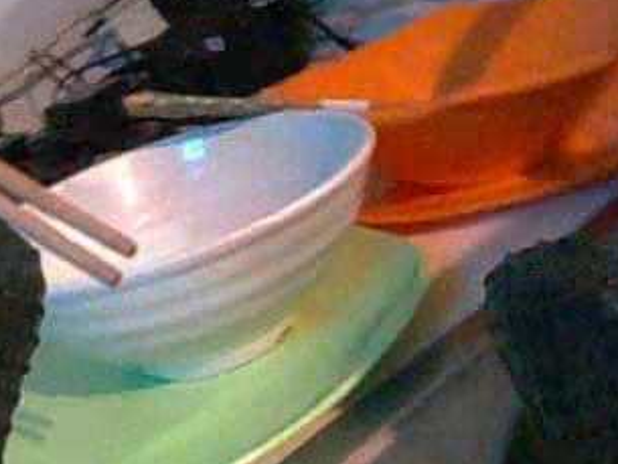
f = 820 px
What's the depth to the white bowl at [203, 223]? 0.333m
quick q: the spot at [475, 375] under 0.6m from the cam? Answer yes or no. yes
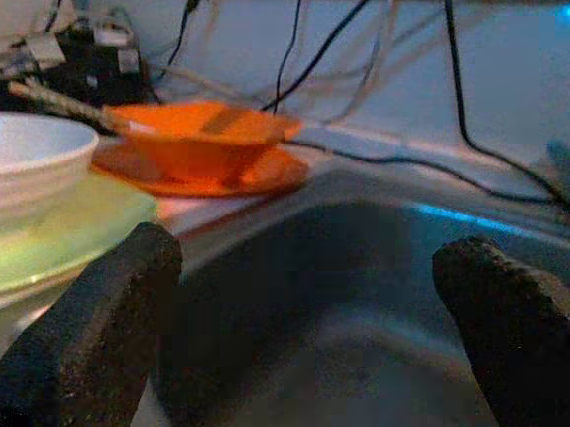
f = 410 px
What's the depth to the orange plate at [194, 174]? 0.383m
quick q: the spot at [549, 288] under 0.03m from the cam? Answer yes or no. no
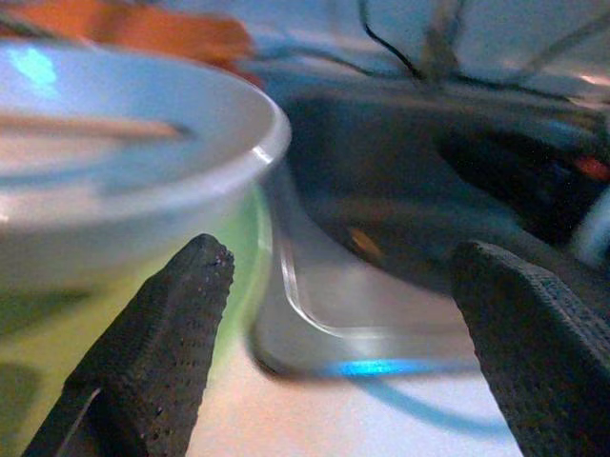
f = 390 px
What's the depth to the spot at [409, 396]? 0.144m
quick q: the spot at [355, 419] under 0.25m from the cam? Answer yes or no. yes
